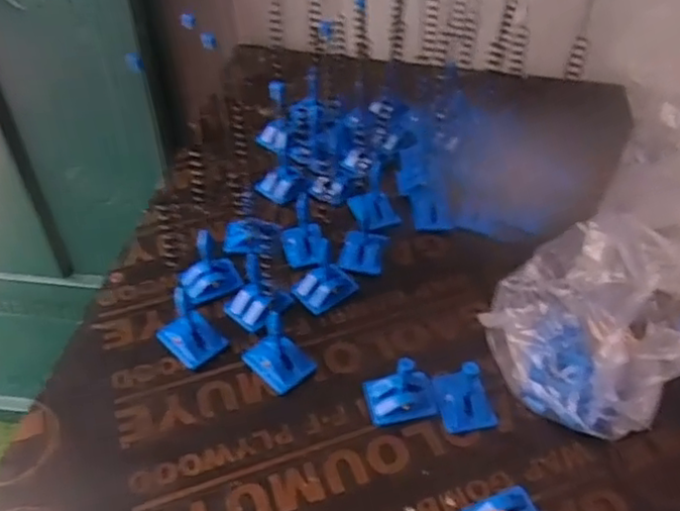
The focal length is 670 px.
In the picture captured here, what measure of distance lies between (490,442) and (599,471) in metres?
0.069

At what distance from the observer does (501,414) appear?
46.1 centimetres

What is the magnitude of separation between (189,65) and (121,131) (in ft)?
0.384

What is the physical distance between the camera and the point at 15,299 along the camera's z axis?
1.075 metres

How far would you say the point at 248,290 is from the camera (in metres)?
0.523

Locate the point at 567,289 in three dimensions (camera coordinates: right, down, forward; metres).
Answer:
(0.158, 0.024, 0.469)

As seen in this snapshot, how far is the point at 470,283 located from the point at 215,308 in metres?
0.206

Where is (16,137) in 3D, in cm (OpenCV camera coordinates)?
(-41.2, -15.0, 86.0)

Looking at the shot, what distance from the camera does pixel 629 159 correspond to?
0.590 metres

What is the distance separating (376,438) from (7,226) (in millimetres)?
750

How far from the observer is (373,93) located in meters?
0.724

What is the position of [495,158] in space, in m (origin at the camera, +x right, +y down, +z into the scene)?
(0.151, -0.094, 0.652)

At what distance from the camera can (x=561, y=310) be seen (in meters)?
0.469

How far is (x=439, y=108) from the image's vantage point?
707 millimetres

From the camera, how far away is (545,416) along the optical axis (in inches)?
18.01

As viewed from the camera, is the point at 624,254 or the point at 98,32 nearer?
the point at 624,254

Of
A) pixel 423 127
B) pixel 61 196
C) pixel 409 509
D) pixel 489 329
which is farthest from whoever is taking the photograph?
pixel 61 196

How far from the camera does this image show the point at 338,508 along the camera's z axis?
0.417 m

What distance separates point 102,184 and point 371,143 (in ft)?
1.321

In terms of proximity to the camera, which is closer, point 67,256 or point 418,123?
point 418,123

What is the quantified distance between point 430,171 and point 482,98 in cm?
11.9

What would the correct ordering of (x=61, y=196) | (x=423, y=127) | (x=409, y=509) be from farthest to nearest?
(x=61, y=196) → (x=423, y=127) → (x=409, y=509)

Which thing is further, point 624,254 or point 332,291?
point 332,291
